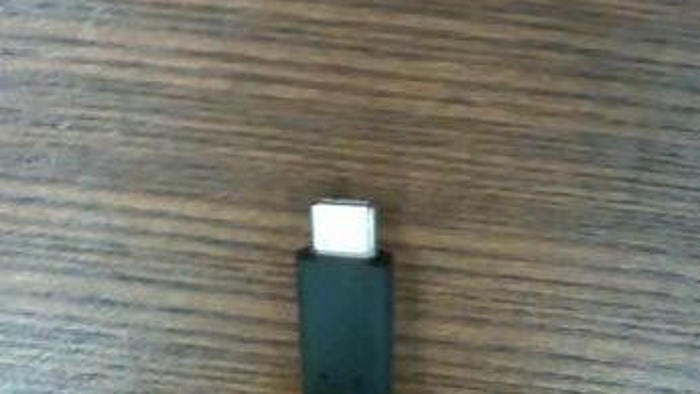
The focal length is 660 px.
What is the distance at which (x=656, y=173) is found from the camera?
0.081 metres

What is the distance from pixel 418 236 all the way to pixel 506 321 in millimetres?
17

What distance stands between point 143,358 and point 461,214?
4.8 centimetres

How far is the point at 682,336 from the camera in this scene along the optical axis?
8.7 centimetres

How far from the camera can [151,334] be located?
0.290ft

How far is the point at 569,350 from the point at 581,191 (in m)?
0.022

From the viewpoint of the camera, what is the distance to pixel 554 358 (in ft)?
0.288

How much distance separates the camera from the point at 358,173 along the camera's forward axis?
0.269 feet

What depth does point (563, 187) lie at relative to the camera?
0.082 metres

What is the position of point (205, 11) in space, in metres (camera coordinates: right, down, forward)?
(-0.017, -0.021, 0.077)

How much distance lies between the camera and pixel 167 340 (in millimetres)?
88

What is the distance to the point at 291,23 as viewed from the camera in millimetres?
77

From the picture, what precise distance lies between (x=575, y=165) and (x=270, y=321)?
4.4 cm

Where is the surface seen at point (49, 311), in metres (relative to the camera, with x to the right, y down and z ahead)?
(-0.041, 0.016, 0.088)

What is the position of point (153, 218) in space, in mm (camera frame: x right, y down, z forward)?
(-25, 3, 84)

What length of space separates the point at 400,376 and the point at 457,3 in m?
0.049

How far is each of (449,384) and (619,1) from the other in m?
0.052

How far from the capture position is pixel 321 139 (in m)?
0.081
